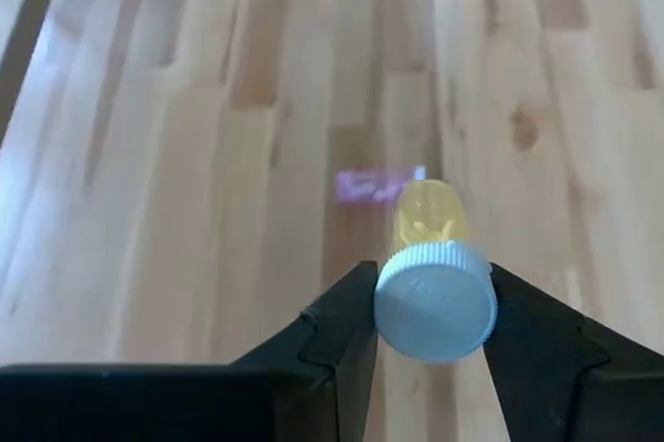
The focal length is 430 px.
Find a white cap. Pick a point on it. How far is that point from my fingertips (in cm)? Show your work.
Where the fingertips would meet: at (436, 283), depth ~ 11.0 cm
White cap: at (436, 308), depth ~ 8.8 cm
Forward = object depth - fingertip depth = 8.8 - 11.0 = -2.2 cm
Right of the fingertips ~ -0.2 cm
Down from the fingertips ~ 0.2 cm
Straight-line distance = sqrt(forward**2 + right**2 + down**2) = sqrt((-2.2)**2 + (-0.2)**2 + 0.2**2) = 2.2 cm
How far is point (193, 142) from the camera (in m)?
0.333
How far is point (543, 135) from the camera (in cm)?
32.9
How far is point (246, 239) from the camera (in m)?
0.305
